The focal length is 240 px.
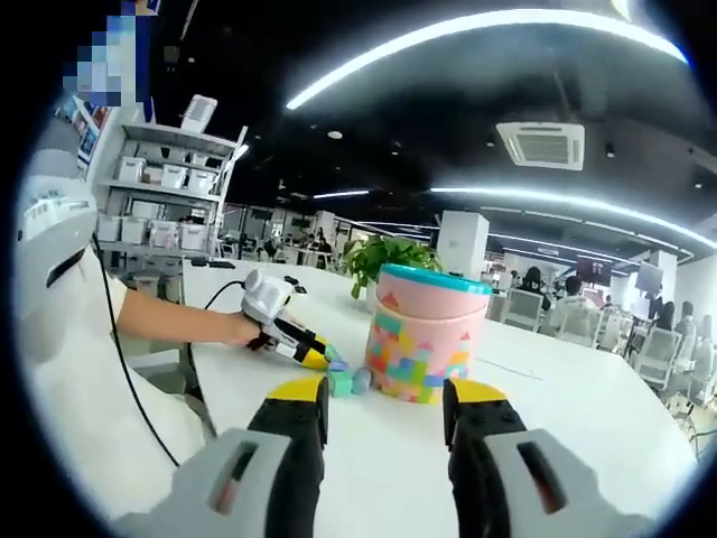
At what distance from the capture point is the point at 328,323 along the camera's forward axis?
2.155 feet

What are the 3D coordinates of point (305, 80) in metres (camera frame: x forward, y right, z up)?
(1.885, -0.809, 2.183)

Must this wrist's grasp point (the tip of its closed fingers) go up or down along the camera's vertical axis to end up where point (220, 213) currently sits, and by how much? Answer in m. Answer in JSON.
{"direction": "up", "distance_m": 0.615}

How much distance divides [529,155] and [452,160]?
1.353 meters

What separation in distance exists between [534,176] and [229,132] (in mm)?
5141

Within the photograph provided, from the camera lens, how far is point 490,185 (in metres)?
3.630

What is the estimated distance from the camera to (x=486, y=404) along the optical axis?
8.1 cm

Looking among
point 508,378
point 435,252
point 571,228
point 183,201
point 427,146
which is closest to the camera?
point 508,378

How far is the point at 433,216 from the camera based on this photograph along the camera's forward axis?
5.673 metres

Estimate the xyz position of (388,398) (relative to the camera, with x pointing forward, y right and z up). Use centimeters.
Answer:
(33.3, 1.7, -19.6)

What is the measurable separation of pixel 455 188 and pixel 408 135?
1.750m

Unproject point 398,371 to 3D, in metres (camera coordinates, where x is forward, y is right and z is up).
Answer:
(0.337, 0.032, -0.149)

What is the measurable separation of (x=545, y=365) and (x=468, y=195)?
4609 mm

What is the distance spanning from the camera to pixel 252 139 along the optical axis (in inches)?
132.13

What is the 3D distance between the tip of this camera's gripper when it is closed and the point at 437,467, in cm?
18.2

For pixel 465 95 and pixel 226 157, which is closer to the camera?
pixel 465 95

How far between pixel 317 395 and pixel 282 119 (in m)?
3.807

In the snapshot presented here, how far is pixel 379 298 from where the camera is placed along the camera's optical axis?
1.242 feet

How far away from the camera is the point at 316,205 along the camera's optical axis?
19.247 feet

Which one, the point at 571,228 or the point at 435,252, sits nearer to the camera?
the point at 435,252

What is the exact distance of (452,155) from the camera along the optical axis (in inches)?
119.59

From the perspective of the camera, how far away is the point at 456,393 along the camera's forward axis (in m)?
0.093

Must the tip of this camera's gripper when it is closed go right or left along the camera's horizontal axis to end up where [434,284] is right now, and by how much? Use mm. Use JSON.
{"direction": "right", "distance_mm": 67}

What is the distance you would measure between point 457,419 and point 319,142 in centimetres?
418.9

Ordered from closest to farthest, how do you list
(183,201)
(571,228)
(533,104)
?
(533,104) < (183,201) < (571,228)

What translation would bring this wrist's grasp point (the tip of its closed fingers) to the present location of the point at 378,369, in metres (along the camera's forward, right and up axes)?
(0.231, -0.010, -0.099)

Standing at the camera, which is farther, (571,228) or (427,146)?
(571,228)
